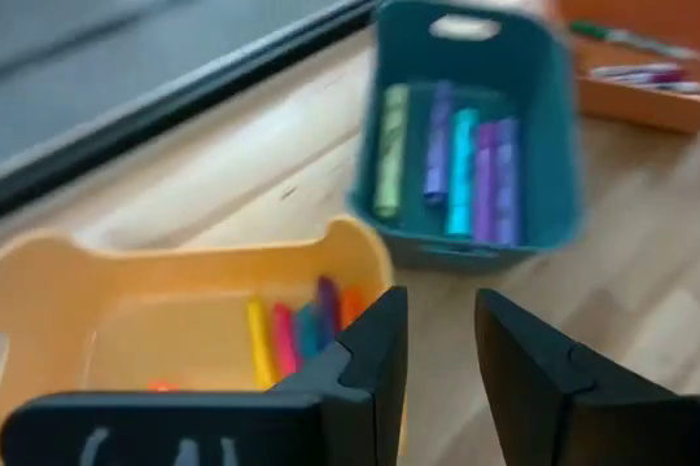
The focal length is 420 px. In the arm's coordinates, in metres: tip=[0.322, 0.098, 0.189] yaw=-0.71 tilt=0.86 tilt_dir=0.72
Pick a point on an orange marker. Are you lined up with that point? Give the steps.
Orange marker: at (350, 298)
Spot straight below the gripper: (384, 401)
Gap right in the picture ≈ -0.026 m
Gap up in the picture ≈ 0.064 m
Picture right, in the arm's axes = (cos(yaw), sin(yaw)) = (cos(-0.71), sin(-0.71)) = (0.758, -0.652)
Picture up, in the arm's axes = (-sin(yaw), cos(yaw)) = (0.652, 0.758)
Move = gap right × picture right + gap up × picture up = -0.026 × (0.758, -0.652) + 0.064 × (0.652, 0.758) = (0.022, 0.065) m
New position = tip + move = (0.322, 0.098) + (0.022, 0.065) = (0.344, 0.163) m
Distance to move = √(0.022² + 0.065²) = 0.069 m
Lined up (within 0.02 m)? 0.069 ≥ 0.02, so no
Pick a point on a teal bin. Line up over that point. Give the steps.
Teal bin: at (489, 51)
Spot straight below the gripper: (384, 401)
Gap right in the picture ≈ 0.075 m
Gap up in the picture ≈ 0.267 m
Picture right, in the arm's axes = (cos(yaw), sin(yaw)) = (cos(-0.71), sin(-0.71)) = (0.758, -0.652)
Picture up, in the arm's axes = (-sin(yaw), cos(yaw)) = (0.652, 0.758)
Move = gap right × picture right + gap up × picture up = 0.075 × (0.758, -0.652) + 0.267 × (0.652, 0.758) = (0.231, 0.153) m
New position = tip + move = (0.322, 0.098) + (0.231, 0.153) = (0.553, 0.251) m
Distance to move = √(0.231² + 0.153²) = 0.277 m
Lined up already (within 0.02 m)? 0.277 ≥ 0.02, so no
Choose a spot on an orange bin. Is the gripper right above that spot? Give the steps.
Orange bin: at (119, 321)
Spot straight below the gripper: (384, 401)
Gap right in the picture ≈ -0.173 m
Gap up in the picture ≈ 0.045 m
Picture right, in the arm's axes = (cos(yaw), sin(yaw)) = (cos(-0.71), sin(-0.71)) = (0.758, -0.652)
Picture up, in the arm's axes = (-sin(yaw), cos(yaw)) = (0.652, 0.758)
Move = gap right × picture right + gap up × picture up = -0.173 × (0.758, -0.652) + 0.045 × (0.652, 0.758) = (-0.102, 0.147) m
New position = tip + move = (0.322, 0.098) + (-0.102, 0.147) = (0.220, 0.245) m
Distance to move = √((-0.102)² + 0.147²) = 0.179 m
Lined up (within 0.02 m)? 0.179 ≥ 0.02, so no
